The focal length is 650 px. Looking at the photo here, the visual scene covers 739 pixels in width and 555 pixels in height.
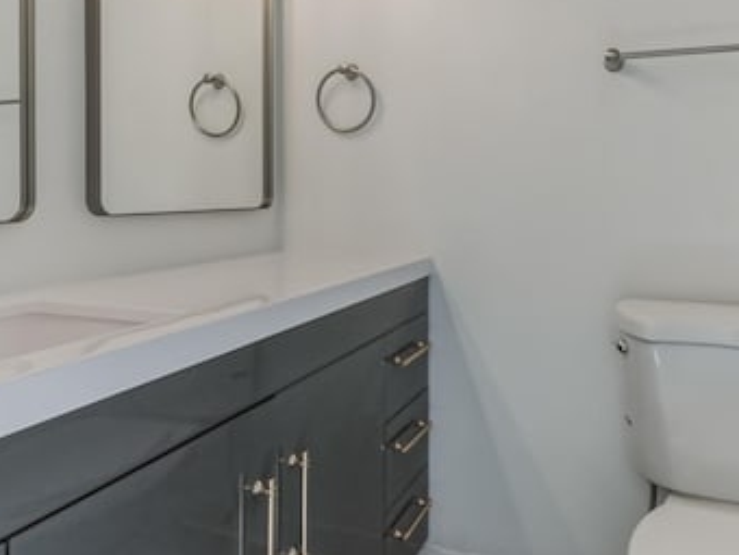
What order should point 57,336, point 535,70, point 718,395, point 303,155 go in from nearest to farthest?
point 57,336
point 718,395
point 535,70
point 303,155

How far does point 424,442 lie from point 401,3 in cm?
123

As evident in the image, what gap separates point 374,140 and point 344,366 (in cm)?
76

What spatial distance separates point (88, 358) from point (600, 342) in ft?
4.15

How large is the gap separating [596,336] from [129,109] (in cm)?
124

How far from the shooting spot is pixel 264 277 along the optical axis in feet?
4.50

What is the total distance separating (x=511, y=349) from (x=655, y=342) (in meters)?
0.42

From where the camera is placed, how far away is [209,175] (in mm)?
1694

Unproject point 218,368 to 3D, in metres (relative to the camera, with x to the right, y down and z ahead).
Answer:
(-0.21, 0.13, 0.97)

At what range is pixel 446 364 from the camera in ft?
5.98

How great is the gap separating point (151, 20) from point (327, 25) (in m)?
0.57

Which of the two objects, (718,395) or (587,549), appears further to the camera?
(587,549)

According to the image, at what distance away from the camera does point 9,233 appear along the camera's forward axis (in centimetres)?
124

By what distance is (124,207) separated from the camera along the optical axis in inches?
56.8

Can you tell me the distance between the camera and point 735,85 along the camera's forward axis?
4.73 feet

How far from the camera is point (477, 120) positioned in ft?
5.58

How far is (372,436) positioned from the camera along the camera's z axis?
4.86ft

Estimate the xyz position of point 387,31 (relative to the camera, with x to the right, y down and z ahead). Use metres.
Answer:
(0.05, -0.70, 1.78)

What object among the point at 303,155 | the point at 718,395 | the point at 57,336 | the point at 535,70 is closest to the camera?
the point at 57,336

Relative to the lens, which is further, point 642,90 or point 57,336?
point 642,90

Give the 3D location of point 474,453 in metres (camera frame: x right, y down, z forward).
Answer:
(0.29, 0.47, 1.82)

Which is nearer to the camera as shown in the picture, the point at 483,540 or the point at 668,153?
the point at 668,153

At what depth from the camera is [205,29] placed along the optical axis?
1.63 meters
